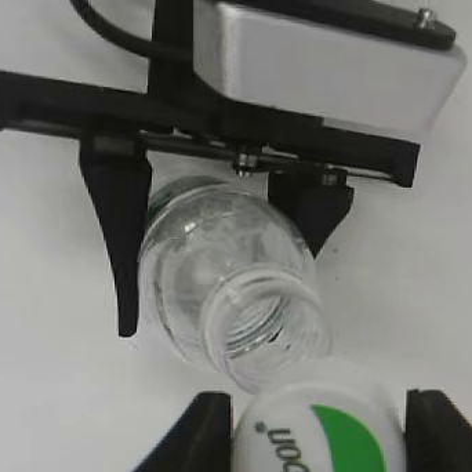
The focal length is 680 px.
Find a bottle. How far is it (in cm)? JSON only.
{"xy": [231, 297], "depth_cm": 18.0}
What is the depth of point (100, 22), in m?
0.230
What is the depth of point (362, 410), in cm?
10.8
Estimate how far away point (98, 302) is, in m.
0.318
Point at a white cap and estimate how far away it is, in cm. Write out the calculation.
Pixel: (319, 458)
Edge pixels: (233, 456), (405, 456)
Apparent size = 405 − 233 = 172 px
True size ≈ 2.8 cm
Distance from the camera = focal length × true size / apparent size = 680 × 2.8 / 172 = 11.1 cm
